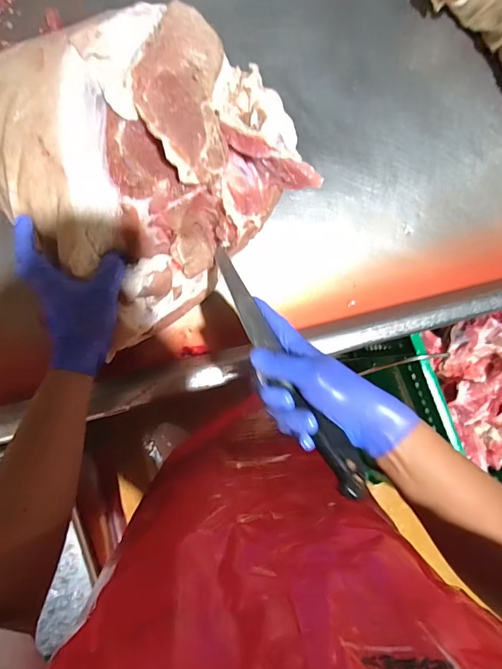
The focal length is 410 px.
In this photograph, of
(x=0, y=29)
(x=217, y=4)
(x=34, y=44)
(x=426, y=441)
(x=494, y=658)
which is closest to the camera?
(x=494, y=658)

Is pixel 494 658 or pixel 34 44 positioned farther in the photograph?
pixel 34 44

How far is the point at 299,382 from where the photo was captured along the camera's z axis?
373mm

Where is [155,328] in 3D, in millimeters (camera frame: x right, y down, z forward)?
(-115, -8, 495)

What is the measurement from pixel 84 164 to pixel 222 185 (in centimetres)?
13.6

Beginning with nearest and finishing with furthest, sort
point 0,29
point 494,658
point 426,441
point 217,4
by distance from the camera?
point 494,658, point 426,441, point 0,29, point 217,4

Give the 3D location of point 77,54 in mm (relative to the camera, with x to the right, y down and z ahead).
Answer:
(-168, -270, 394)

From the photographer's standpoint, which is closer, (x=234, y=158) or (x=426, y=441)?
(x=426, y=441)

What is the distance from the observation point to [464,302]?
0.59 meters

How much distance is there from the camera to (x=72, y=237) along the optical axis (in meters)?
0.41

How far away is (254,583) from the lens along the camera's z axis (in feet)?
0.79

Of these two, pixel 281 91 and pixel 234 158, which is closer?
pixel 234 158

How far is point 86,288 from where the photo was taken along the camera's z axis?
407 millimetres

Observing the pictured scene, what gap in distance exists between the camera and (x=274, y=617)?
0.694 ft

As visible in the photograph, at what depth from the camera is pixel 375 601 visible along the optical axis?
0.23 metres

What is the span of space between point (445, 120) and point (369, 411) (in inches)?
20.46

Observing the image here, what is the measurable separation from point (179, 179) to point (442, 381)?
0.72 meters

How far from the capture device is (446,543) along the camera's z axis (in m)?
0.37

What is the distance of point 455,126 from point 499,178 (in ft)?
0.35

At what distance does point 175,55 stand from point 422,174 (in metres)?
0.40

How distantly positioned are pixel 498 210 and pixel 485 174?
0.197 ft

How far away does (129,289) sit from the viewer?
427 millimetres

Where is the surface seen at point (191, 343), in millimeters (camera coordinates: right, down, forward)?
(-81, 13, 552)
